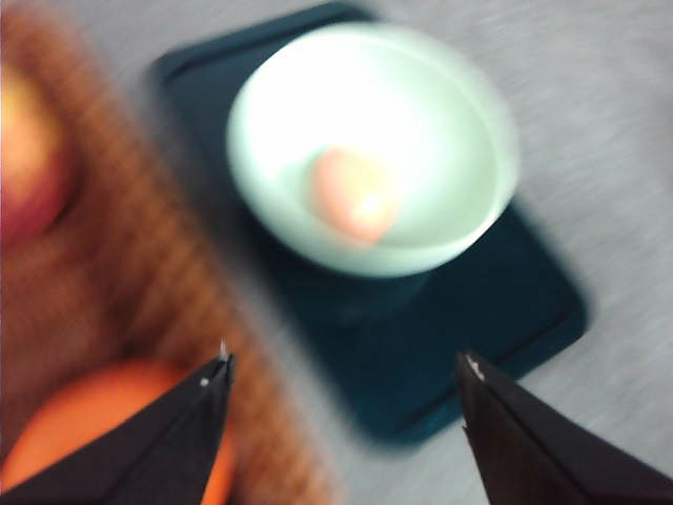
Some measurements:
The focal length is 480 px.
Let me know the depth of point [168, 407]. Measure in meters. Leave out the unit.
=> 0.096
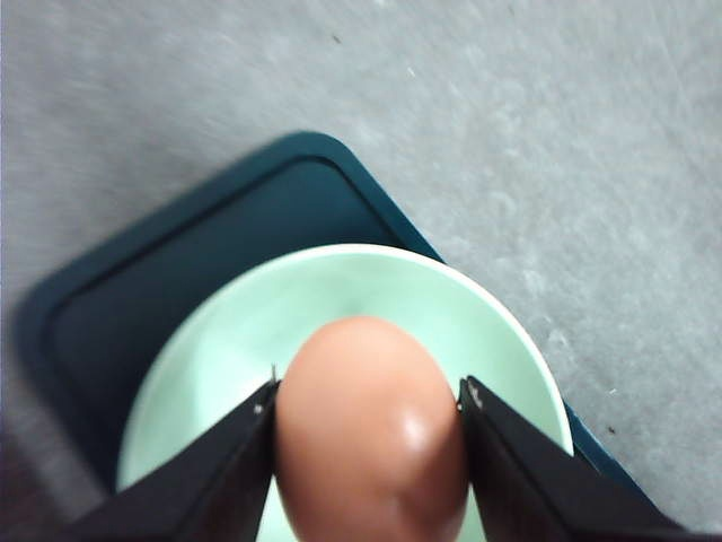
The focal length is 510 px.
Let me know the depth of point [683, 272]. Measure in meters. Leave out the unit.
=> 0.268
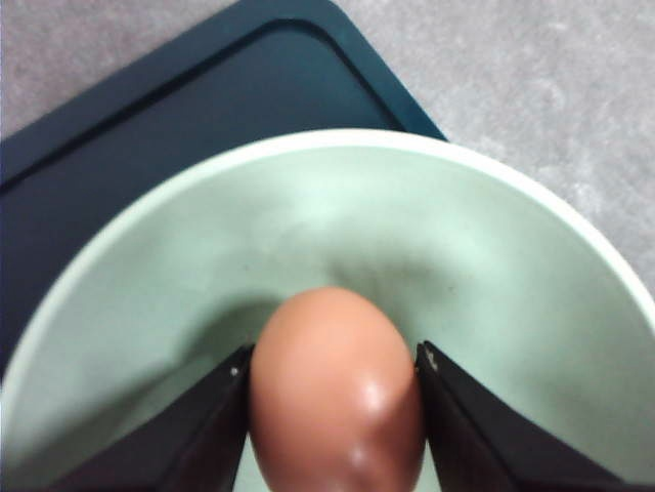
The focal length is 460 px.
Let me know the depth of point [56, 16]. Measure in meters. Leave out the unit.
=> 0.162
